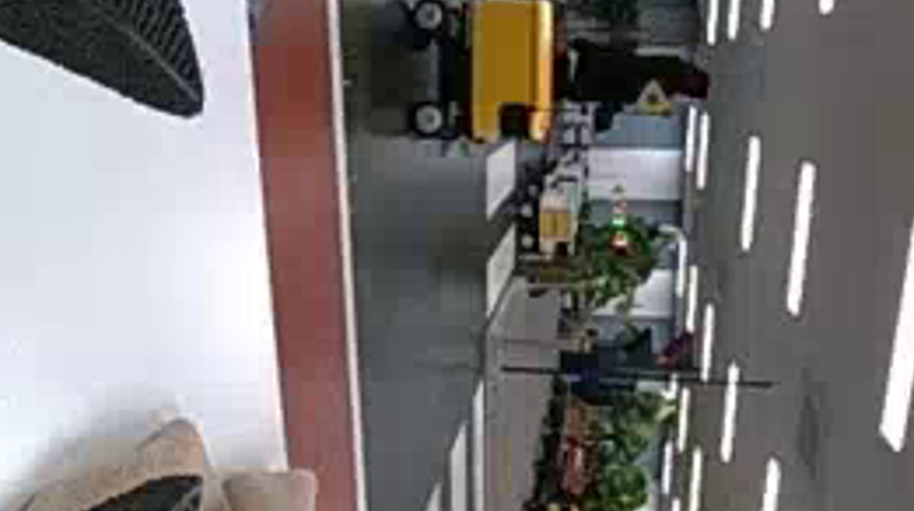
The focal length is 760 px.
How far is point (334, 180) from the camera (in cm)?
305.8
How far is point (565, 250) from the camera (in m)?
9.321
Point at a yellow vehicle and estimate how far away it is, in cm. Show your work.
Pixel: (488, 36)
Edge pixels: (481, 1), (481, 141)
Apparent size = 141 - 1 = 140 px
Actual size ≈ 72.0 cm
Distance = focal length * actual size / apparent size = 760 * 72.0 / 140 = 390.9 cm
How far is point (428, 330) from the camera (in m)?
4.798
